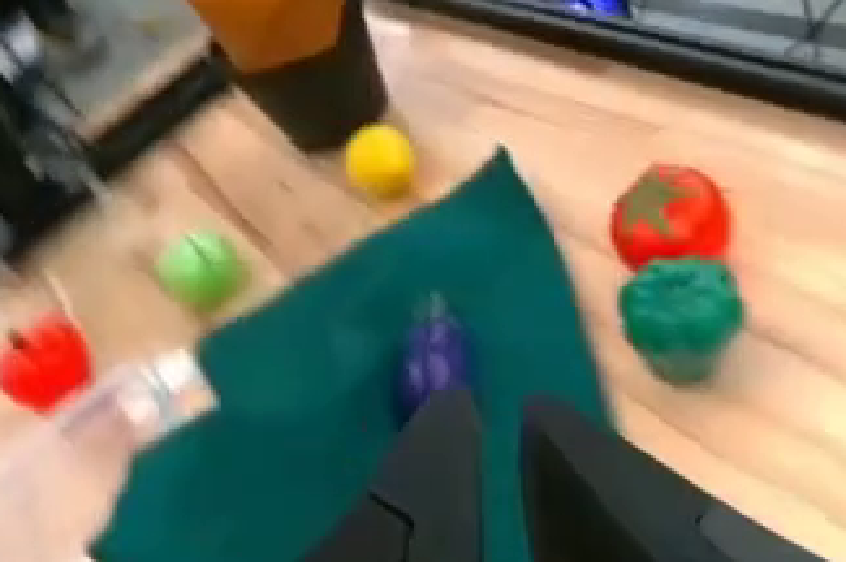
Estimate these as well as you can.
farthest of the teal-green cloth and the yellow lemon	The yellow lemon.
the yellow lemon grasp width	0.046 m.
